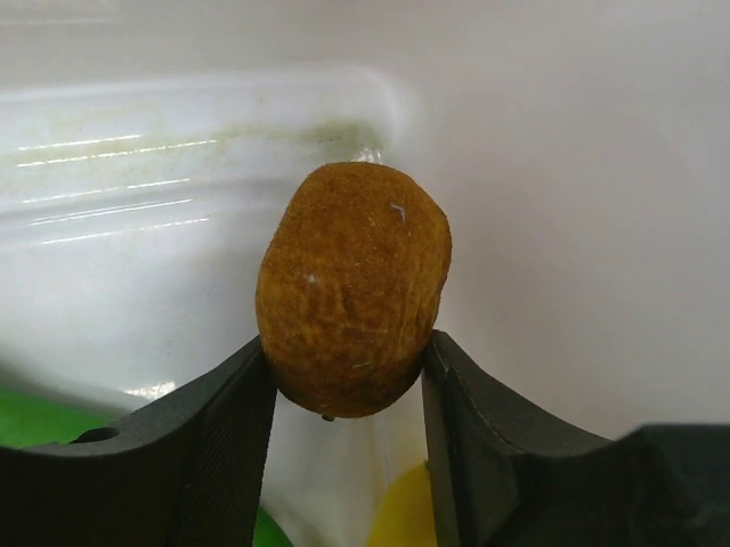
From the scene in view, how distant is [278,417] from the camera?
173 millimetres

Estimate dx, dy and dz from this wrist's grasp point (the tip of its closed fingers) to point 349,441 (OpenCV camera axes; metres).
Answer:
(-0.001, 0.041, 0.031)

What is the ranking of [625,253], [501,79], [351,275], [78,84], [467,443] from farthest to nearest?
[625,253], [501,79], [78,84], [351,275], [467,443]

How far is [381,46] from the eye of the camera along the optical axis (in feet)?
0.534

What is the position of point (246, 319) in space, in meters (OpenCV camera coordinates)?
(-0.039, 0.015, 0.166)

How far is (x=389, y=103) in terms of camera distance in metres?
0.163

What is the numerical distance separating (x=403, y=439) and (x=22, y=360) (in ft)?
0.424

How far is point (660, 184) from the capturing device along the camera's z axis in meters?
0.195

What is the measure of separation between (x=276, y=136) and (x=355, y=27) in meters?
0.044

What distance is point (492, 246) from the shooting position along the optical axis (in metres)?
0.184

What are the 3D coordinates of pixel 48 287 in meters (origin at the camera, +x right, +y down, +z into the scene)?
(-0.096, 0.004, 0.151)

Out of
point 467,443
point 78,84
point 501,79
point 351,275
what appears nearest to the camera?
point 467,443

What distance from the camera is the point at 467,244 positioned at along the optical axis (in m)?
0.181

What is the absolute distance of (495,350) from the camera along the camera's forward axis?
0.627 ft

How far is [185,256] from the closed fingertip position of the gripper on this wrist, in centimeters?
5.9

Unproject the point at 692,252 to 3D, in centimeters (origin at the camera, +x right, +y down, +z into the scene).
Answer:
(13.8, -0.9, 20.4)

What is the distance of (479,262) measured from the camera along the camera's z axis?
0.603 feet

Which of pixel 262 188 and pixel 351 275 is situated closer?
pixel 351 275

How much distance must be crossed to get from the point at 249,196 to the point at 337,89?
4.4cm

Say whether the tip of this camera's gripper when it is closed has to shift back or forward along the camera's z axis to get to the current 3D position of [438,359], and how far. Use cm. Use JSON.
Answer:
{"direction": "back", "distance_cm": 3.3}

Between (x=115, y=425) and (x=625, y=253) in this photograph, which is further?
(x=625, y=253)

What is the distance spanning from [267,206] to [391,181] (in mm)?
58

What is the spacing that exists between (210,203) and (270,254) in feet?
0.166

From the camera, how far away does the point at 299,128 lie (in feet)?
0.521

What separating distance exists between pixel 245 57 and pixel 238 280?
0.069 meters

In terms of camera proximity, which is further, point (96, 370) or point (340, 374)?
point (96, 370)

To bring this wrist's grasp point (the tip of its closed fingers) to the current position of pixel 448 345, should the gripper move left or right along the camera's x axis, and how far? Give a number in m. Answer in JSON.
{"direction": "right", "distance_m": 0.026}
